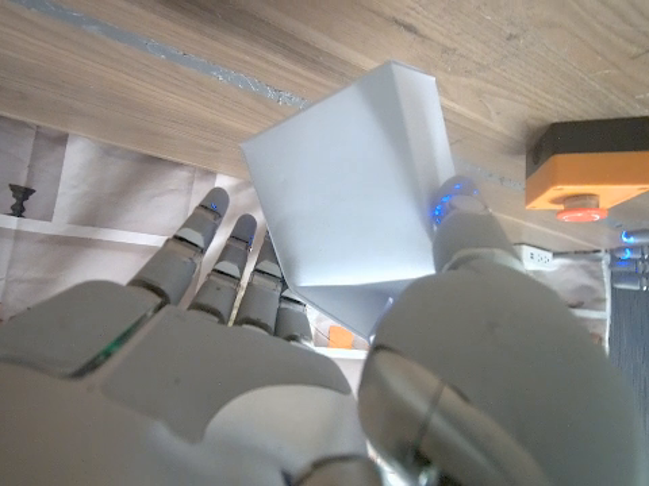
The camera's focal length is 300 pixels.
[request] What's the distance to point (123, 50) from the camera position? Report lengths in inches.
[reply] 10.2
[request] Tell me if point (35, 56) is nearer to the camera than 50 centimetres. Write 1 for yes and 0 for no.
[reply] 1
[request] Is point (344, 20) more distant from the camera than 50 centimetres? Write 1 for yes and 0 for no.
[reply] 0
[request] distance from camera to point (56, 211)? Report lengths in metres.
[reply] 0.408
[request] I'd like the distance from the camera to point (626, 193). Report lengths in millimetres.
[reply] 327
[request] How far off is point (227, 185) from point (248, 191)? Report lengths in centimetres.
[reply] 3.8
